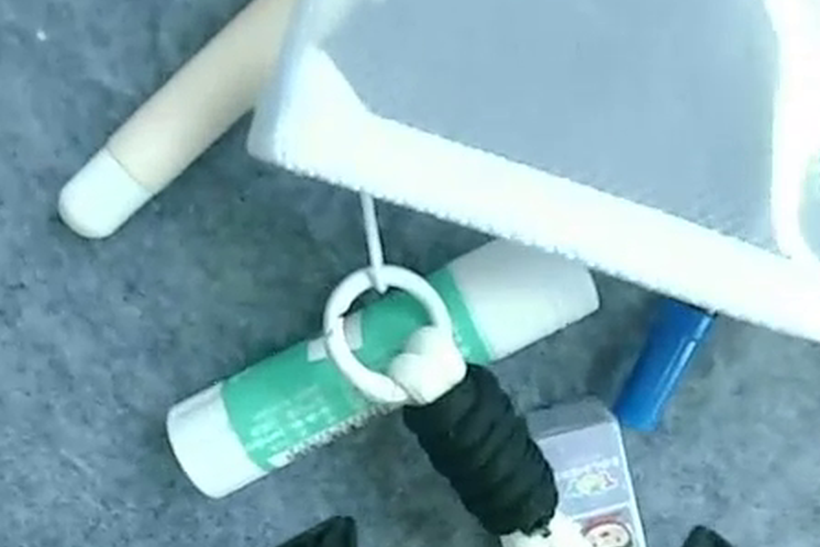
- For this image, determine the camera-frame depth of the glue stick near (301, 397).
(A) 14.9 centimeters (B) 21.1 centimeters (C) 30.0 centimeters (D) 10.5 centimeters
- (A)
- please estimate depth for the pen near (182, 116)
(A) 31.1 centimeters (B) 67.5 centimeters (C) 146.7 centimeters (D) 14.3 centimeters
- (D)
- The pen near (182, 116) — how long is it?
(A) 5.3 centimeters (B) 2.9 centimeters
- (A)
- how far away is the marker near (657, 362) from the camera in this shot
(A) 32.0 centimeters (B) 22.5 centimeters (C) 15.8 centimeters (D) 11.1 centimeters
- (C)
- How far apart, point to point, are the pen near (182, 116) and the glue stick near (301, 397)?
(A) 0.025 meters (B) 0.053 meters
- (B)
